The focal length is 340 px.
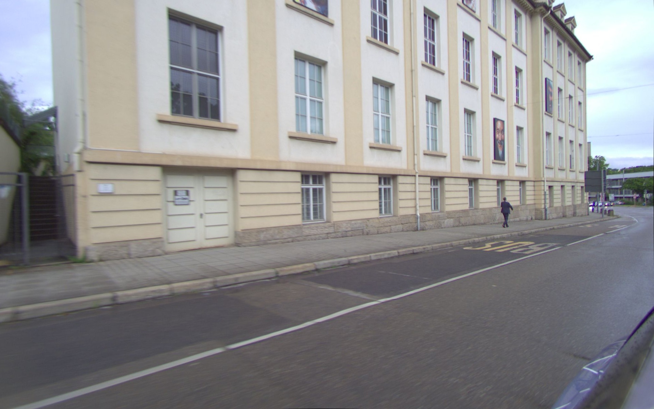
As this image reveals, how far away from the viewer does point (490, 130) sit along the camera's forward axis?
23.8m

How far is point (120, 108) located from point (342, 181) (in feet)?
27.0

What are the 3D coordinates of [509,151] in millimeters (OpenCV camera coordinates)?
(14380, -3608, 26089)

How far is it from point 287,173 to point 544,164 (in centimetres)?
2689

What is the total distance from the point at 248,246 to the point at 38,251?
6.09 meters

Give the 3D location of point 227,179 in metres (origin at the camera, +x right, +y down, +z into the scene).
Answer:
(-3.15, -0.67, 11.16)

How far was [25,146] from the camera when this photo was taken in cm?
1719

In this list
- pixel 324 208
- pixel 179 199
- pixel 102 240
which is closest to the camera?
pixel 102 240

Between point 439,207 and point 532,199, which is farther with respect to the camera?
point 532,199

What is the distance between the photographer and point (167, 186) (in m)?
9.89

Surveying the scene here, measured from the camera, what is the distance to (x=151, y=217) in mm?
9257

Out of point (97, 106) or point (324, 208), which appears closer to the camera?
point (97, 106)

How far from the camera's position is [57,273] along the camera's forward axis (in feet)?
23.1

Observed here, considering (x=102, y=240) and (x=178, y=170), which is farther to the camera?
(x=178, y=170)

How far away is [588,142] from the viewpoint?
4036 centimetres

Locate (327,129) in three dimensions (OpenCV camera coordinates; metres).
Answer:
(0.19, -2.82, 13.96)

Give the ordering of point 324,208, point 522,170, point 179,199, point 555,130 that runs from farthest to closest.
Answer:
point 555,130
point 522,170
point 324,208
point 179,199

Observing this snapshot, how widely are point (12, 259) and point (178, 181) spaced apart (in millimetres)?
4505

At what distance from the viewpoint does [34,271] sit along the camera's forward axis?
726cm

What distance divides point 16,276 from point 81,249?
1.67 m

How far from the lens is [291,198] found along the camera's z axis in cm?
1239

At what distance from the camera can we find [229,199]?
11.2m

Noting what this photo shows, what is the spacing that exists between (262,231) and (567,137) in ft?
119
